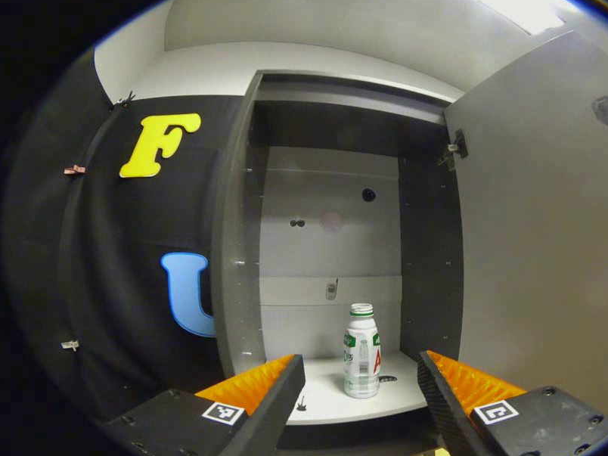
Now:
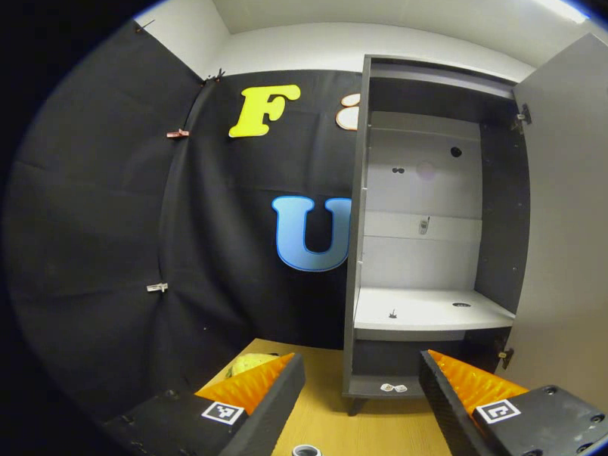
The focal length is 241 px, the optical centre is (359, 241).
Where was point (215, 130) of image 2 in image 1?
[108, 167]
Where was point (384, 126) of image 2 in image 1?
[283, 166]
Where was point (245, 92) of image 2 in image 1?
[145, 121]
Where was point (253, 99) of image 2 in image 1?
[150, 130]
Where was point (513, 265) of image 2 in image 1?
[447, 334]
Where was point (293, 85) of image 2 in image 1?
[195, 114]
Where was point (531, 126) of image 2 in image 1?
[465, 160]
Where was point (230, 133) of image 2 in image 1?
[121, 172]
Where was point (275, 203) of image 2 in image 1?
[164, 260]
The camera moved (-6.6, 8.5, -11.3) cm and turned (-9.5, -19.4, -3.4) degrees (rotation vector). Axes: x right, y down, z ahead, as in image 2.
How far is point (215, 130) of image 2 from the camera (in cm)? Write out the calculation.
Same point in image 1: (108, 167)
Lens distortion: too large to triangulate
Depth by eye ≈ 80.4 cm
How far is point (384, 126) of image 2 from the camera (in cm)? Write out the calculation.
Same point in image 1: (283, 166)
Lens distortion: too large to triangulate
Depth by eye ≈ 65.6 cm
